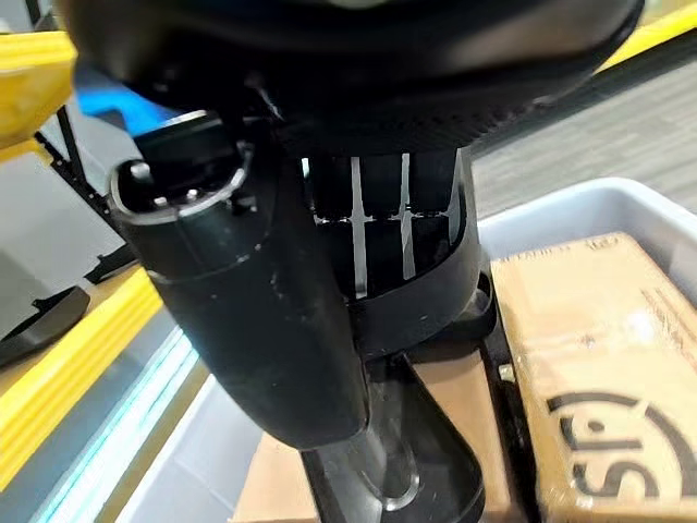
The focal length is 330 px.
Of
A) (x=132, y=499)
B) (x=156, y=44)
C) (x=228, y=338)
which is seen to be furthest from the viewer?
(x=132, y=499)

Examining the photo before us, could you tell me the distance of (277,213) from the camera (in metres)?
0.060

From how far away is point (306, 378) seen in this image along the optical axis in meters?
0.073

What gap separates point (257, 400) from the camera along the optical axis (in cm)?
7.5

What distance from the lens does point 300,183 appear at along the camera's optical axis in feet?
0.219

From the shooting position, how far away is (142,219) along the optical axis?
2.12 inches

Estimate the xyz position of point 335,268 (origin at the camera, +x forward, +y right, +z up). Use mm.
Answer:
(89, -3, 1)

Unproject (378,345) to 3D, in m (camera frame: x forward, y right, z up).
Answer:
(0.088, 0.008, -0.020)

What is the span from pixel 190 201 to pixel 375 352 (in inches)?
2.32

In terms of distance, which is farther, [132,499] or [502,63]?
[132,499]

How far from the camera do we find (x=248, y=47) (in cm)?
4.4

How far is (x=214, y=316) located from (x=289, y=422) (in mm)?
34

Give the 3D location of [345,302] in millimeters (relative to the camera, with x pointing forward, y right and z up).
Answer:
(81, 0, -8)

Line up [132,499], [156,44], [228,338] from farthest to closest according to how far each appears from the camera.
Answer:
[132,499], [228,338], [156,44]

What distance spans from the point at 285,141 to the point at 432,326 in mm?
63

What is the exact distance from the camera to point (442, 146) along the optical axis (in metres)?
0.066

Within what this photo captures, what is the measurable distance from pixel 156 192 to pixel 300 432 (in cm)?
6.3

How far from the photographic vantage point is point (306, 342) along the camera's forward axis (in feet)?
0.229

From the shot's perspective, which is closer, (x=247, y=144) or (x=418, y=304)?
(x=247, y=144)

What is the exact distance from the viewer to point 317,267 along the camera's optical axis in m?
0.070

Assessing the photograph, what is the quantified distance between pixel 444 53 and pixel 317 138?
0.025m

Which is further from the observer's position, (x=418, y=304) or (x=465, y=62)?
(x=418, y=304)

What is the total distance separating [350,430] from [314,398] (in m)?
0.017
